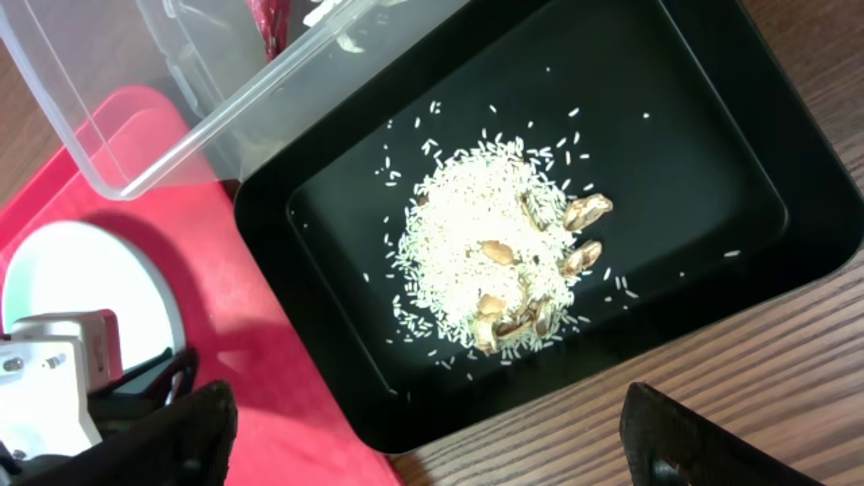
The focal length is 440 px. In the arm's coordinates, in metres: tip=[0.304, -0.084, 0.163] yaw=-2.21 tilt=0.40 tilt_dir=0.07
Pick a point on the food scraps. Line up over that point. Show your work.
Food scraps: at (500, 257)
Spot straight below the gripper: (504, 268)
Gap right in the picture ≈ -0.003 m
Gap up in the picture ≈ 0.006 m
Picture right, in the arm's axes = (cos(yaw), sin(yaw)) = (cos(-2.21), sin(-2.21)) = (-0.597, -0.803)
Picture up, in the arm's axes = (-sin(yaw), cos(yaw)) = (0.803, -0.597)
Move = gap right × picture right + gap up × picture up = -0.003 × (-0.597, -0.803) + 0.006 × (0.803, -0.597) = (0.007, -0.001) m
New position = tip + move = (0.304, -0.084) + (0.007, -0.001) = (0.311, -0.085) m
Distance to move = √(0.007² + (-0.001)²) = 0.007 m
Lined up already (within 0.02 m)? 0.007 < 0.02, so yes
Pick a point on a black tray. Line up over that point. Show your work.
Black tray: at (731, 176)
Spot straight below the gripper: (504, 268)
Gap right in the picture ≈ 0.111 m
Gap up in the picture ≈ 0.052 m
Picture right, in the arm's axes = (cos(yaw), sin(yaw)) = (cos(-2.21), sin(-2.21)) = (-0.597, -0.803)
Picture up, in the arm's axes = (-sin(yaw), cos(yaw)) = (0.803, -0.597)
Move = gap right × picture right + gap up × picture up = 0.111 × (-0.597, -0.803) + 0.052 × (0.803, -0.597) = (-0.025, -0.120) m
New position = tip + move = (0.304, -0.084) + (-0.025, -0.120) = (0.279, -0.204) m
Distance to move = √((-0.025)² + (-0.120)²) = 0.123 m
Lined up already (within 0.02 m)? 0.123 ≥ 0.02, so no
